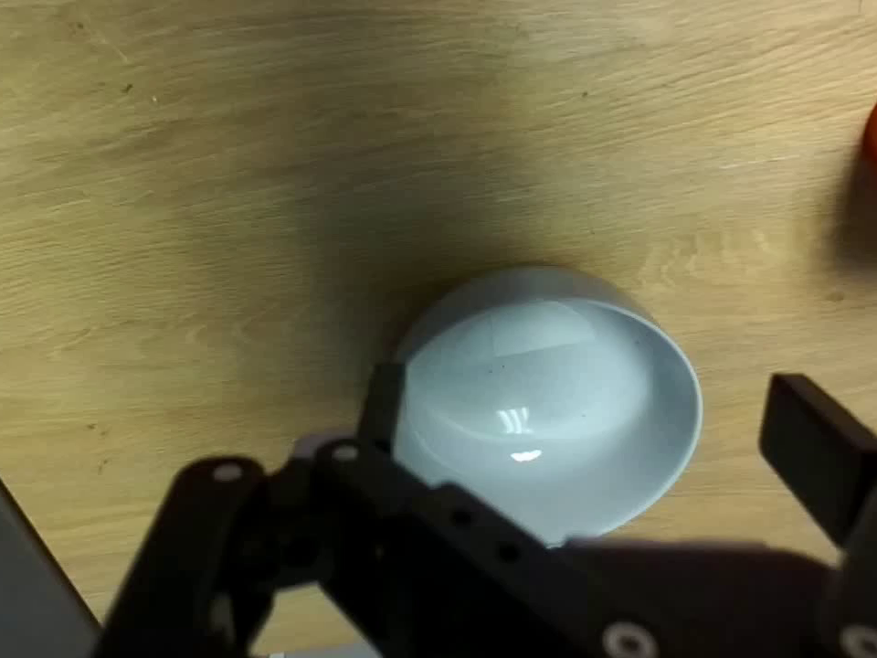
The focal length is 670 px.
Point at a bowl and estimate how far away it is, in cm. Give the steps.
Pixel: (555, 394)
Opposite edges: (411, 329), (684, 468)
Span in pixels = √((684 − 411)² + (468 − 329)²) = 306 px
True span ≈ 17.4 cm
Depth = focal length × true span / span in pixels = 670 × 17.4 / 306 = 38.1 cm
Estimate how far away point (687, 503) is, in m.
0.492
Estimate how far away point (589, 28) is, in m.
0.314
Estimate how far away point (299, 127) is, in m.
0.330
